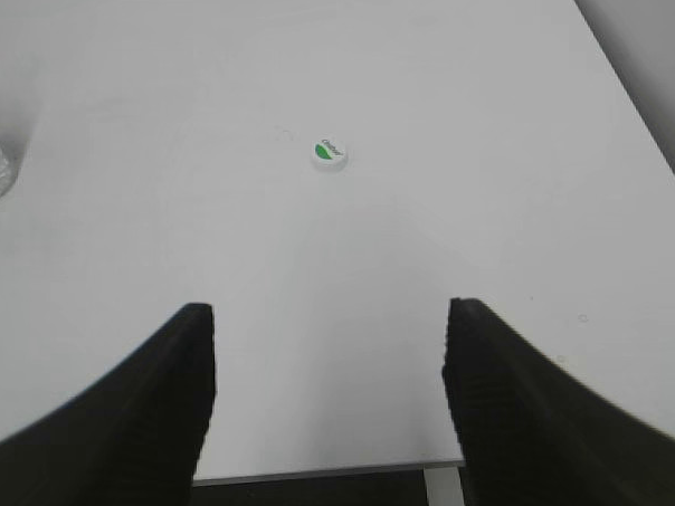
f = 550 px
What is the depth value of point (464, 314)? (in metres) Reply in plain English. From the viewpoint of this photo, point (464, 314) is 0.108 metres away.
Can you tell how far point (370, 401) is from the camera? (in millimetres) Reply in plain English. Point (370, 401) sits 357 millimetres from the camera.
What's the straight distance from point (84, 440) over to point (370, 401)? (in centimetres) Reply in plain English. The Euclidean distance from point (84, 440) to point (370, 401) measures 29.8 centimetres.
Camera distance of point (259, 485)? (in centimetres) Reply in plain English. From where the picture was taken, point (259, 485) is about 33.7 centimetres away.
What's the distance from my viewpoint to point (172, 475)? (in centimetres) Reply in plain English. Relative to the camera, point (172, 475) sits at a depth of 9.4 centimetres.
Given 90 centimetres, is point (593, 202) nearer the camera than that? yes
